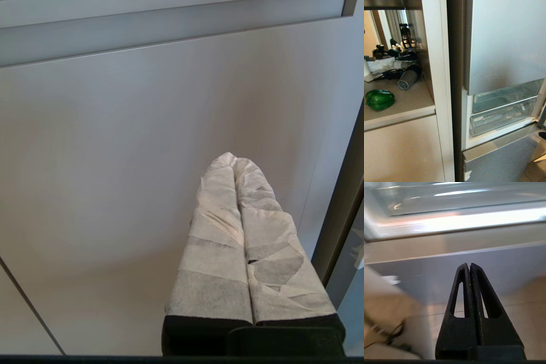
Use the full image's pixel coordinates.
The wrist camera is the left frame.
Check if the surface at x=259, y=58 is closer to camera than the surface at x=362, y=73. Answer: yes
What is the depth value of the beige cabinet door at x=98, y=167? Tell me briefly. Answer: I'd estimate 37.0 cm.
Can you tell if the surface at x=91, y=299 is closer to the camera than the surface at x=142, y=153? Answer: no
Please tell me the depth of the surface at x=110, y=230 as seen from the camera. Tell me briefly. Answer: About 43.2 cm.
